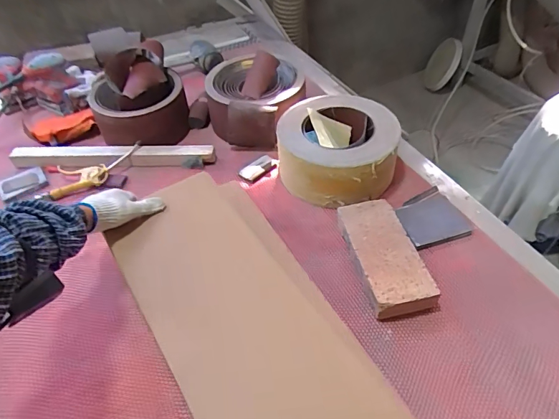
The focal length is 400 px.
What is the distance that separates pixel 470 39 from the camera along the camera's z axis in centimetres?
203.8

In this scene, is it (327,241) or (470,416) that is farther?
(327,241)

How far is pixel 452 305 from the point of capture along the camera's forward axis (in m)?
0.67

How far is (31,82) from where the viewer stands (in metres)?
1.02

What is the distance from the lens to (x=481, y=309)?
2.168 ft

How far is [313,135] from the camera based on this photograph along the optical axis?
83.1cm

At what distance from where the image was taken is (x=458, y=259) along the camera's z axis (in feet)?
2.37

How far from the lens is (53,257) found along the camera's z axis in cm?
49.4

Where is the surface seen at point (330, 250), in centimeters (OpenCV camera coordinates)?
(9.5, 7.7, 74.3)

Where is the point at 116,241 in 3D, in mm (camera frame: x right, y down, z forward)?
(-270, 53, 663)

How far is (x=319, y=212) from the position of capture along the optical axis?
812mm

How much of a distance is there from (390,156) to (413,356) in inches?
14.10

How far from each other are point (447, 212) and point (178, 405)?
58.3 cm

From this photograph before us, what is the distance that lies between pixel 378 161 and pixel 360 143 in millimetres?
63

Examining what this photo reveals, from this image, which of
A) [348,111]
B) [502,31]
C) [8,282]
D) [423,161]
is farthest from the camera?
[502,31]

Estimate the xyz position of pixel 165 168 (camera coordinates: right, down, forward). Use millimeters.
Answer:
(-266, -96, 932)

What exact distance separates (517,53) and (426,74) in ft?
1.58

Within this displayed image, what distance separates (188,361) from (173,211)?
0.835 ft

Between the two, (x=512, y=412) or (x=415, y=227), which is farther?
(x=415, y=227)

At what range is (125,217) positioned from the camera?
25.49 inches

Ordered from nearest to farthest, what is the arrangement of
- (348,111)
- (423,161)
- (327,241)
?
(327,241), (348,111), (423,161)

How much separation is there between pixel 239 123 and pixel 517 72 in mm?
2146
